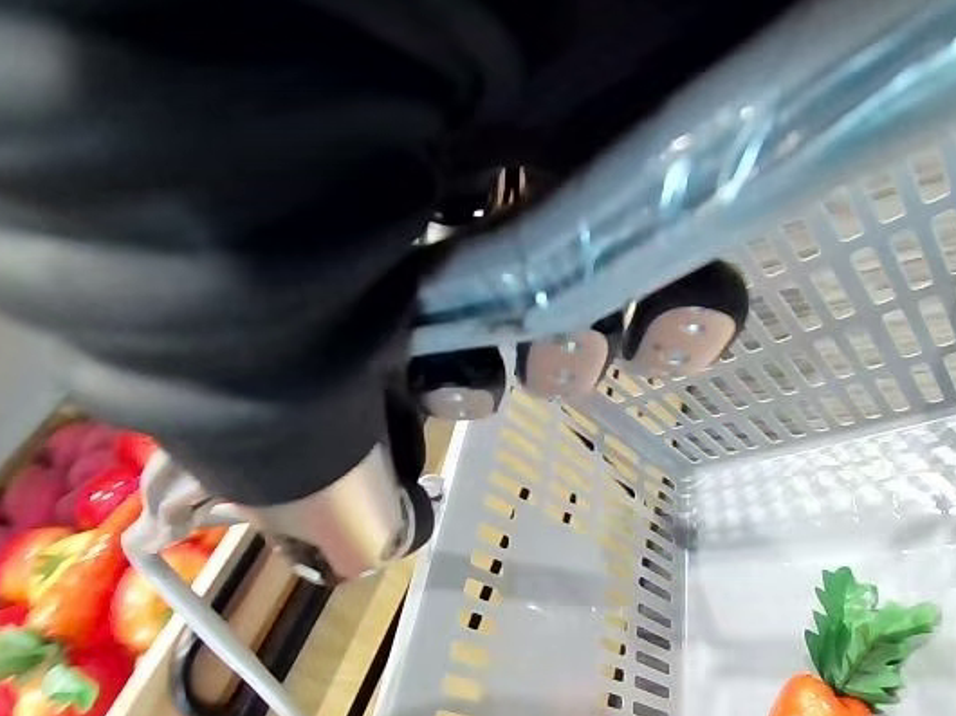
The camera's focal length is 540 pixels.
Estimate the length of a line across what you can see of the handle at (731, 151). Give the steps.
Real size ≈ 1.6 cm
Endpoints: (692, 81), (770, 220)
Size in pixels = √((770 − 692)² + (220 − 81)²) = 159 px
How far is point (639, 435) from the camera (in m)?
0.340
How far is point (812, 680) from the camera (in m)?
0.243
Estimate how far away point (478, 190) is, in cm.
7.6
